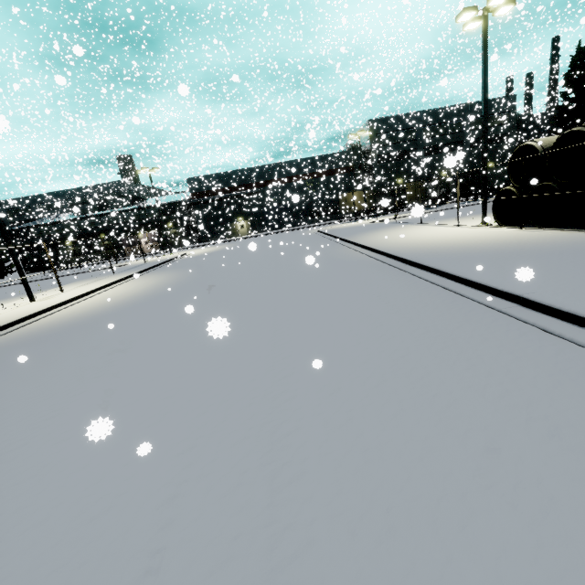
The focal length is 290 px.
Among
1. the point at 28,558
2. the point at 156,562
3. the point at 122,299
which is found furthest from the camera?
the point at 122,299

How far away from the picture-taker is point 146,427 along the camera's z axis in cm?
402

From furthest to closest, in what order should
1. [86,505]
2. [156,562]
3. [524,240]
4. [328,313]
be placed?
[524,240] > [328,313] > [86,505] > [156,562]

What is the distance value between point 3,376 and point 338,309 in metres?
8.05

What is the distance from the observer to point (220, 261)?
21625mm

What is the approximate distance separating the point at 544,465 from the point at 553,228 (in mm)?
13730

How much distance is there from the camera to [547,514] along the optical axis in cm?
219

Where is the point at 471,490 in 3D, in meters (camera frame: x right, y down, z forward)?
(1.50, 1.66, 2.45)

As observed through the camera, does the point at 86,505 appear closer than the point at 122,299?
Yes

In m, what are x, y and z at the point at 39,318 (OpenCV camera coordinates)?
(-10.67, 1.10, 12.35)

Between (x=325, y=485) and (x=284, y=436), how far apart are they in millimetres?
811

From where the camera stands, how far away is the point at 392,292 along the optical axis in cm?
791

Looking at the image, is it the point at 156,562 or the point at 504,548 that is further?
the point at 156,562

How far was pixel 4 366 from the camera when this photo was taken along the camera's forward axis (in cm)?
738

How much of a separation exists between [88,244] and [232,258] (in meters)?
42.3

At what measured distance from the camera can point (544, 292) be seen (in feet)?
18.2

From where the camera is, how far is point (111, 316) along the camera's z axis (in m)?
10.7

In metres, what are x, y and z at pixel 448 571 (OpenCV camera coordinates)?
(1.04, 1.87, 1.96)

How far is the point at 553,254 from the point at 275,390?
852cm

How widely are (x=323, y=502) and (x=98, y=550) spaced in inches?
77.2

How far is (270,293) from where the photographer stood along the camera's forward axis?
10031 mm

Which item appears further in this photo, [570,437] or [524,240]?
[524,240]

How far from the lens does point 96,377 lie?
5.89 m
